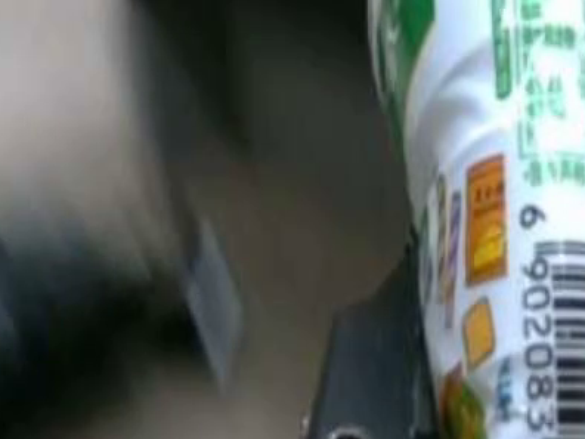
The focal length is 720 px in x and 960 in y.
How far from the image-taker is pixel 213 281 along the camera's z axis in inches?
22.31

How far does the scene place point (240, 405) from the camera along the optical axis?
46.5 centimetres

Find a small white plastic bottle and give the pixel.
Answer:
(536, 271)

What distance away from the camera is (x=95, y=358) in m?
0.509

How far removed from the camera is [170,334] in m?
0.521

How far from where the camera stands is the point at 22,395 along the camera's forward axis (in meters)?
0.488

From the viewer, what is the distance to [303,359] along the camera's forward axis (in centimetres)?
49.5
